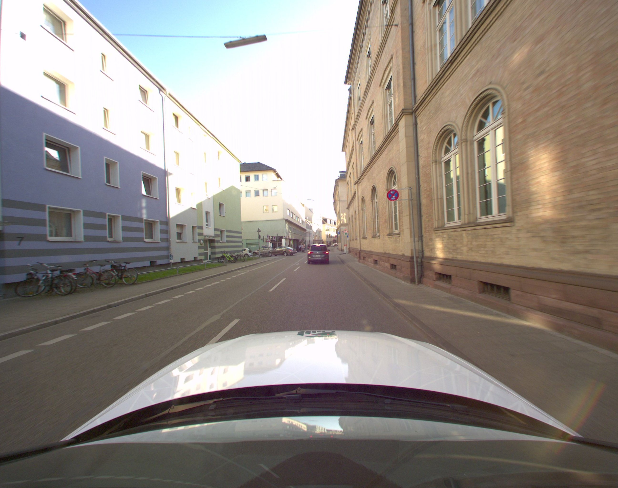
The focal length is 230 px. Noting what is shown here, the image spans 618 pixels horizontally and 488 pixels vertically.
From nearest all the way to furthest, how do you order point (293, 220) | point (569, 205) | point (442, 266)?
point (569, 205), point (442, 266), point (293, 220)

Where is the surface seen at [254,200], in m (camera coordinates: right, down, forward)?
(-10.96, -7.81, 43.08)

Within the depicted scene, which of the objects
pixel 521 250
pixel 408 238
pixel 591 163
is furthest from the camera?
pixel 408 238

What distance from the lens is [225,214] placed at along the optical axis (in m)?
24.7

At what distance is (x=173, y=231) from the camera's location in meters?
16.2

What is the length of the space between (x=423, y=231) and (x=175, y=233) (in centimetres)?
1601

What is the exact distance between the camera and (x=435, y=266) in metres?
7.02

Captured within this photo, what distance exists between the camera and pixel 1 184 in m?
7.69

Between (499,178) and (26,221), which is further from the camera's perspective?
(26,221)

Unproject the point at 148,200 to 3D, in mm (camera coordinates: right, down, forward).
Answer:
(-9964, -2511, 13950)

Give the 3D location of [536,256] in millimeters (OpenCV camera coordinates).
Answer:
(3742, 220, 3879)

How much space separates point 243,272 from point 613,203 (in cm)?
1401

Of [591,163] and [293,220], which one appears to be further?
[293,220]

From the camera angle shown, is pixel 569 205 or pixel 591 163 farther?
pixel 569 205

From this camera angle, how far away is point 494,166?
5.02m

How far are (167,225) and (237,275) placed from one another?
271 inches

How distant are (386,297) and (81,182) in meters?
13.4

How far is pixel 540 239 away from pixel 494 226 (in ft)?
3.21

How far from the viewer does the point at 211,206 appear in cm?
2175

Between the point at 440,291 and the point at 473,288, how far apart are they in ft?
3.74

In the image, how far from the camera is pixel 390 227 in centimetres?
1060

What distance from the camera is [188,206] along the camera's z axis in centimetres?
1812

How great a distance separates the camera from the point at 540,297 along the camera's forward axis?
12.3 feet
